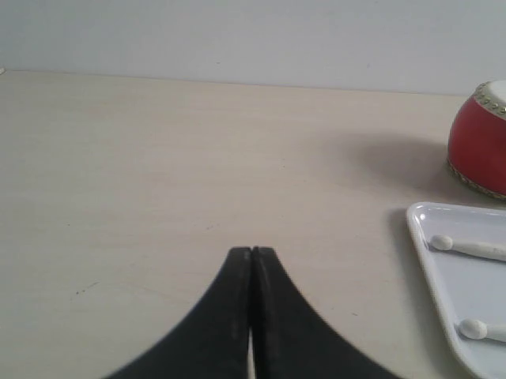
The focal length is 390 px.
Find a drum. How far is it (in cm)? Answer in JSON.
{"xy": [478, 142], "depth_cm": 43.2}
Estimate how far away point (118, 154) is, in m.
0.47
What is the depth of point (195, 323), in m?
0.08
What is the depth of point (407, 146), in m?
0.53
